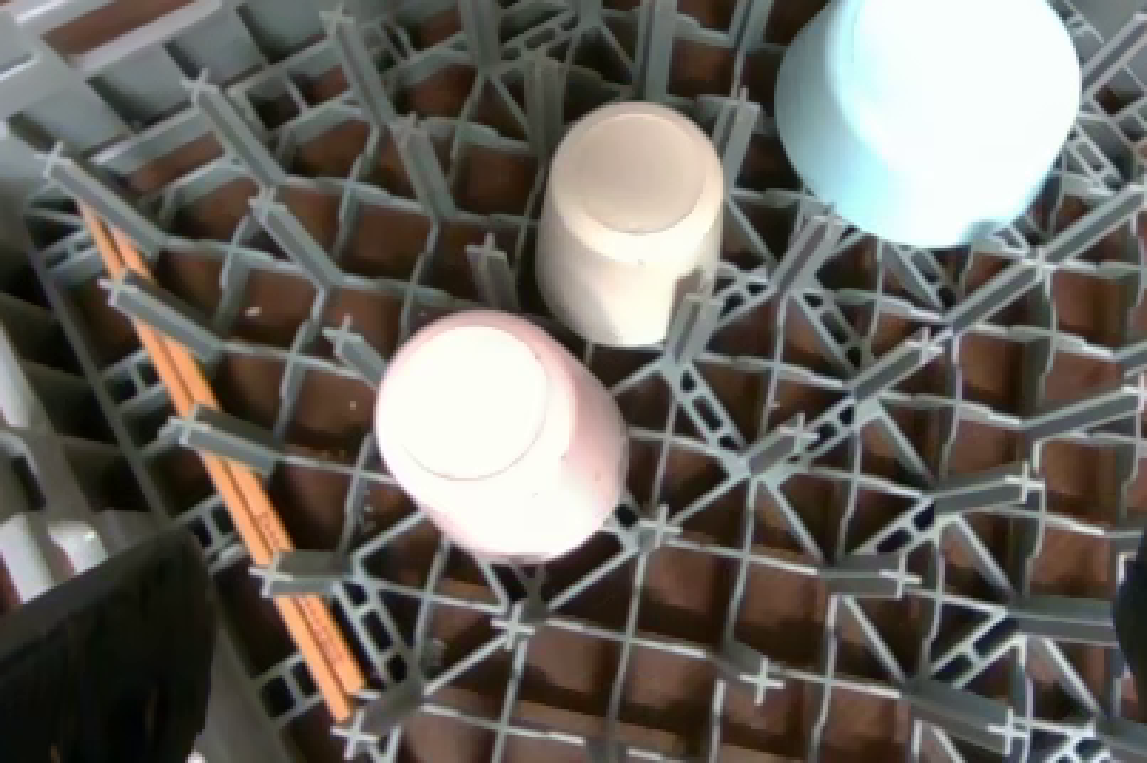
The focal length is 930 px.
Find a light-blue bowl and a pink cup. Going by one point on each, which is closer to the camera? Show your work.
Light-blue bowl: at (929, 69), depth ≈ 33.6 cm
Pink cup: at (499, 419), depth ≈ 25.2 cm
Comparison: 25.2 < 33.6
Closer: pink cup
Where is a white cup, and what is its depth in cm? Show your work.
Location: (633, 214)
Edges: (543, 213), (718, 235)
Apparent size = √((718 - 543)² + (235 - 213)²) = 176 px
Actual size ≈ 5.8 cm
Depth = focal length × actual size / apparent size = 930 × 5.8 / 176 = 30.6 cm
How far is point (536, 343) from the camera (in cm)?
26.1
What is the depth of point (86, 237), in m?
0.379
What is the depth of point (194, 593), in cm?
9.3
